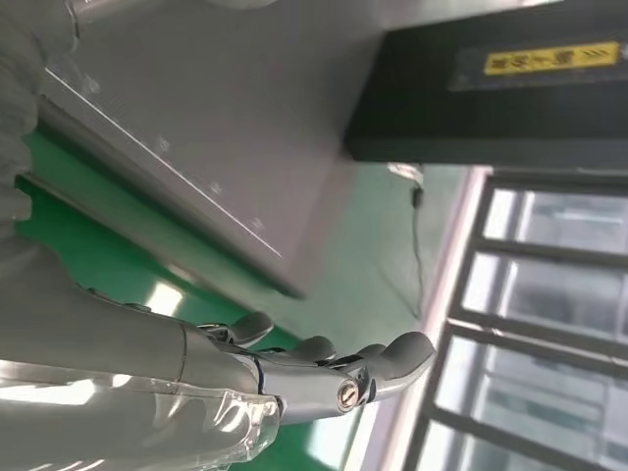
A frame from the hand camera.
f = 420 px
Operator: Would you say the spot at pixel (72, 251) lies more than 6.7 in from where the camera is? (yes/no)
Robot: yes
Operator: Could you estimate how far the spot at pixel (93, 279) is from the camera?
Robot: 0.275 m
